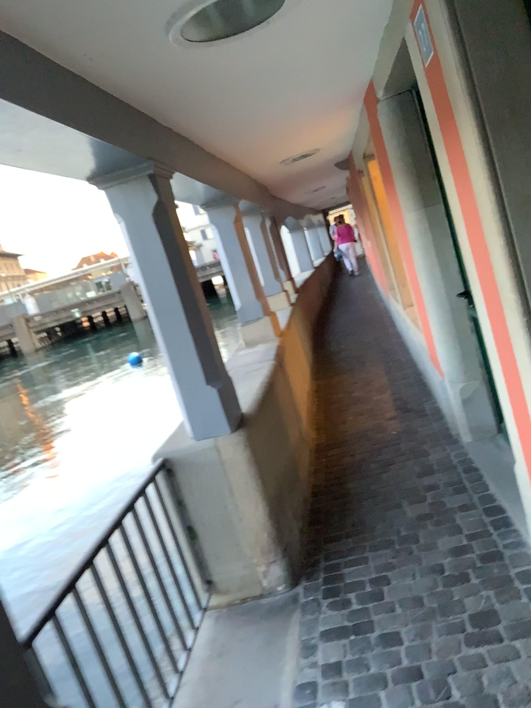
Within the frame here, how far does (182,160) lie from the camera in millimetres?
2930

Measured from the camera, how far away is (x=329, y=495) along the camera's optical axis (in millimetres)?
3311

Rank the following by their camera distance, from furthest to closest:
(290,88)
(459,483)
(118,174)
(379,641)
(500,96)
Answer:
(459,483)
(290,88)
(118,174)
(379,641)
(500,96)

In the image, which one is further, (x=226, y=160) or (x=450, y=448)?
(x=226, y=160)

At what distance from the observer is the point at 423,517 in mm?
2781

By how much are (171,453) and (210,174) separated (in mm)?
1868

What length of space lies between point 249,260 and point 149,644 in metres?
3.11

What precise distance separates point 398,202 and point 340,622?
217 cm

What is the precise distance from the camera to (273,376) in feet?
11.6

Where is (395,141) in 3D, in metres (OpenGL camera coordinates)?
(0.70, 1.09, -3.13)

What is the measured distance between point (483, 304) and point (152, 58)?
4.12 ft

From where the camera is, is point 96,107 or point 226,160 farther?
point 226,160

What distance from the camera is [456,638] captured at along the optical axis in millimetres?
1983

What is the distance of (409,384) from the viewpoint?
472 cm

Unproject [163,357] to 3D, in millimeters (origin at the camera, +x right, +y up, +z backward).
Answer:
(-430, -45, -2508)

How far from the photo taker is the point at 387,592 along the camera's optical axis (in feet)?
7.64

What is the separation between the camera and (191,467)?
254cm

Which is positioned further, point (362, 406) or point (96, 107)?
point (362, 406)

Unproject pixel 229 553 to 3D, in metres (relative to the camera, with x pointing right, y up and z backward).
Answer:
(-0.15, -0.92, -2.61)

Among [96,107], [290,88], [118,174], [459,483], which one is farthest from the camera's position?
[459,483]

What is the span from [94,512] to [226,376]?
889 millimetres

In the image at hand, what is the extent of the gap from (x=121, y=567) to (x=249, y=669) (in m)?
0.68

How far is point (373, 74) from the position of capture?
2807 mm
